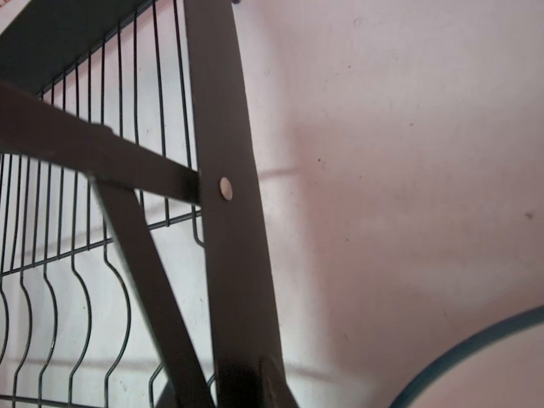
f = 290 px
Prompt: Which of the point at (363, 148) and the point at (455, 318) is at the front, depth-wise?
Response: the point at (455, 318)

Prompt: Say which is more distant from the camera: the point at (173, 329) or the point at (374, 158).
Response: the point at (374, 158)

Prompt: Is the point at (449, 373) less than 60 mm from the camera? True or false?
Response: false

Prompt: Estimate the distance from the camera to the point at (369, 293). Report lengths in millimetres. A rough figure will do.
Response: 130 mm

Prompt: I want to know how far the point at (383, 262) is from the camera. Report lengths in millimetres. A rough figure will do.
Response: 131 mm

